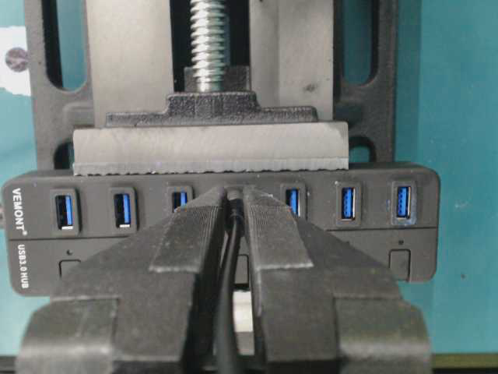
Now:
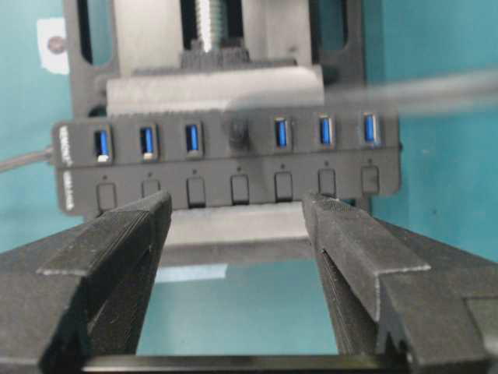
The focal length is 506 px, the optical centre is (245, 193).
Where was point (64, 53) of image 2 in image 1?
[26, 71]
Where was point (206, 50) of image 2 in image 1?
[202, 92]
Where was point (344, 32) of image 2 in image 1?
[373, 60]
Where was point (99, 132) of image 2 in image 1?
[62, 196]
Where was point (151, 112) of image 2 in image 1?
[129, 172]
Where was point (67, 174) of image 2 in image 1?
[21, 247]
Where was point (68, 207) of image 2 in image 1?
[23, 287]
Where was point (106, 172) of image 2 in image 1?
[71, 246]
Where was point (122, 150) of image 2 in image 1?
[91, 220]
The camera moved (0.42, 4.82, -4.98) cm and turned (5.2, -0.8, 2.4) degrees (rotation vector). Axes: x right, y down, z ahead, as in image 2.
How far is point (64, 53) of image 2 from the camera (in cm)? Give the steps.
Same point in image 1: (26, 71)
Lens distortion: small
Without the rotation = (26, 71) rotated by (-5.2, 0.8, -2.4) degrees = (34, 128)
Shift in y = 128 - 53 = 75 px
Pixels from centre = 128 - 193 = -65 px
Depth = (focal length * move down - pixels from centre * move ahead) / shift = (506 * 4.82 - (-65) * (-4.98)) / 75 = (2438.92 - 323.7) / 75 = 2115.22 / 75 = 28.2 cm
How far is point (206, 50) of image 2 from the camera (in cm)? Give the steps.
Same point in image 1: (202, 92)
Lens distortion: small
Without the rotation = (202, 92) rotated by (-5.2, 0.8, -2.4) degrees = (206, 141)
Shift in y = 141 - 50 = 91 px
Pixels from centre = 141 - 193 = -52 px
Depth = (focal length * move down - pixels from centre * move ahead) / shift = (506 * 4.82 - (-52) * (-4.98)) / 91 = (2438.92 - 258.96) / 91 = 2179.96 / 91 = 24.0 cm
